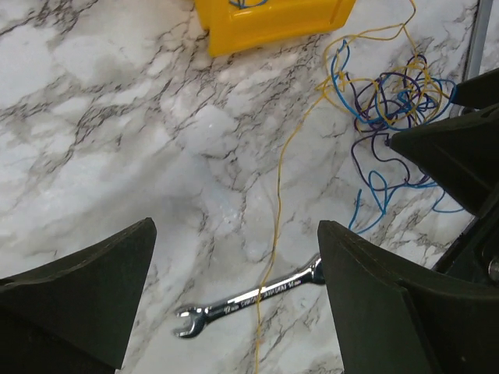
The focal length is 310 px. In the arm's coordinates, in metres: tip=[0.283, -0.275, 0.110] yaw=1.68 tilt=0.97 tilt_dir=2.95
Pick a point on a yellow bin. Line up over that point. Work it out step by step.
Yellow bin: at (273, 23)
Where the gripper would land: (196, 218)
Offset right in the picture ≈ 0.044 m
Offset up in the picture ≈ 0.138 m
Picture right, in the arm's axes = (cos(yaw), sin(yaw)) = (cos(1.68), sin(1.68)) = (-0.109, 0.994)
Picture up, in the arm's axes = (-sin(yaw), cos(yaw)) = (-0.994, -0.109)
Move = offset right × picture right + offset up × picture up = 0.044 × (-0.109, 0.994) + 0.138 × (-0.994, -0.109) = (-0.142, 0.029) m
New position = tip + move = (0.283, -0.275) + (-0.142, 0.029) = (0.141, -0.246) m
Distance to move = √((-0.142)² + 0.029²) = 0.145 m
Already lined up (within 0.02 m)? 0.145 ≥ 0.02, so no
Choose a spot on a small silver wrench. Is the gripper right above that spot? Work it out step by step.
Small silver wrench: at (249, 298)
Where the gripper would land: (196, 218)
Offset right in the picture ≈ 0.044 m
Offset up in the picture ≈ -0.066 m
Picture right, in the arm's axes = (cos(yaw), sin(yaw)) = (cos(1.68), sin(1.68)) = (-0.109, 0.994)
Picture up, in the arm's axes = (-sin(yaw), cos(yaw)) = (-0.994, -0.109)
Move = offset right × picture right + offset up × picture up = 0.044 × (-0.109, 0.994) + (-0.066) × (-0.994, -0.109) = (0.061, 0.051) m
New position = tip + move = (0.283, -0.275) + (0.061, 0.051) = (0.344, -0.224) m
Distance to move = √(0.061² + 0.051²) = 0.080 m
Lined up (within 0.02 m)? 0.080 ≥ 0.02, so no
